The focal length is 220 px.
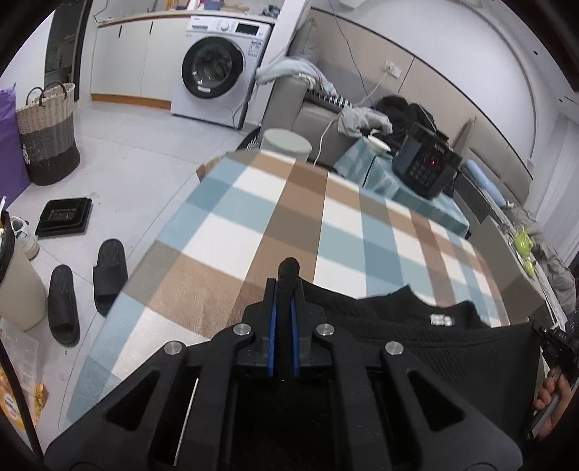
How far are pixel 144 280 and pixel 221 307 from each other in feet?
0.263

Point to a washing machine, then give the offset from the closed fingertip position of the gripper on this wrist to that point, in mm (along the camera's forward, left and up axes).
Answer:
[217,69], offset (1241, 509, 1309)

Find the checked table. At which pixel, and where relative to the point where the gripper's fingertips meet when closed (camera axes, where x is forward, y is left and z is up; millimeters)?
[290,203], offset (208, -11, 78)

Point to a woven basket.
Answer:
(47, 134)

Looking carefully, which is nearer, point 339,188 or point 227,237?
point 227,237

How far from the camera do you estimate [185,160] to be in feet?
4.185

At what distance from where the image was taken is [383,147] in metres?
1.075

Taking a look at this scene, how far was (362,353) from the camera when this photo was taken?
0.070 meters

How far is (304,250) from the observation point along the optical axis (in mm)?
281

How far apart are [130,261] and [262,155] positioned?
682 mm

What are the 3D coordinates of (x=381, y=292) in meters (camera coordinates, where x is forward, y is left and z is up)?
(0.270, -0.130, -0.080)

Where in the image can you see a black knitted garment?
(416,337)

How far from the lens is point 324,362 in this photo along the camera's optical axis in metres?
0.066

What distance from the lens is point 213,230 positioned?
255 millimetres

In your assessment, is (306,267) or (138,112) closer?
(306,267)

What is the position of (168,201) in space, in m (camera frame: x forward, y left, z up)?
(1.005, 0.562, 0.152)

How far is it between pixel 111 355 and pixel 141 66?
2432 mm

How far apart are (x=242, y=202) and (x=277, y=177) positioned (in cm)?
9.9

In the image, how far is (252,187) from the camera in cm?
33.8

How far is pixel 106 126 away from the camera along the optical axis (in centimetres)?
129.2

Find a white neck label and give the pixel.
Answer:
(440, 320)

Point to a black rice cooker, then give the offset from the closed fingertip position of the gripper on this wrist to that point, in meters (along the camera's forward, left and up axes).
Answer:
[427, 167], offset (0.629, -0.597, 0.302)

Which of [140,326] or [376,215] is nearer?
[140,326]
